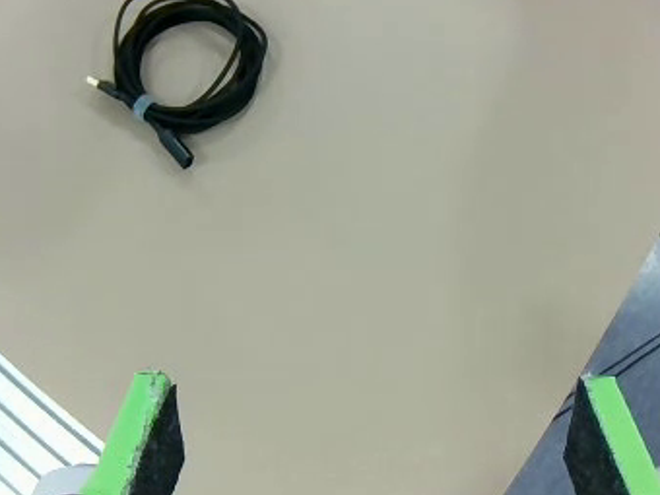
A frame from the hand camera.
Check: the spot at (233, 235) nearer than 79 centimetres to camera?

Yes.

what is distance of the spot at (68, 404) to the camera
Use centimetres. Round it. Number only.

51

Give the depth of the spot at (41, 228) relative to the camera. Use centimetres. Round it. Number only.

53

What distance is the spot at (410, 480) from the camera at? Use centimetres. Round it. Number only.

50

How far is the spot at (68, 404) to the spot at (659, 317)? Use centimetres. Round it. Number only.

130

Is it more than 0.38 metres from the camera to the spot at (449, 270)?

Yes.

